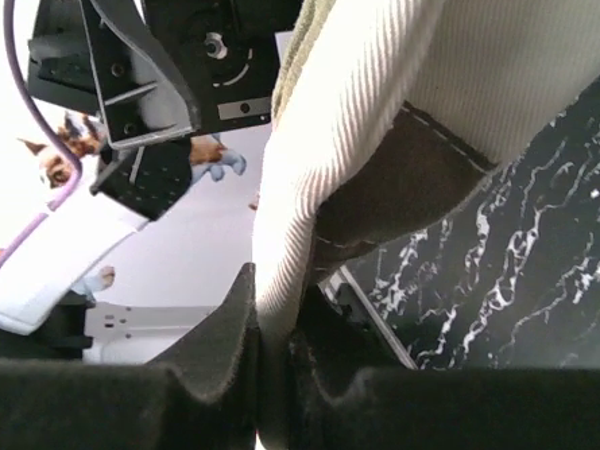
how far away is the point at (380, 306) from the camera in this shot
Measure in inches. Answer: The point at (380, 306) sits about 26.5 in away.
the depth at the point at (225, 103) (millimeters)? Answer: 302 mm, roughly.
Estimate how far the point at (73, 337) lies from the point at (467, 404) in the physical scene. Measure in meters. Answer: It's about 0.545 m.
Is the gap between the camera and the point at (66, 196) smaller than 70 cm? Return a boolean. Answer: True
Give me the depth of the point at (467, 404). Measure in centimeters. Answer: Its depth is about 3.2 cm.
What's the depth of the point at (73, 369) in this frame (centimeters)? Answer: 3.3 cm.
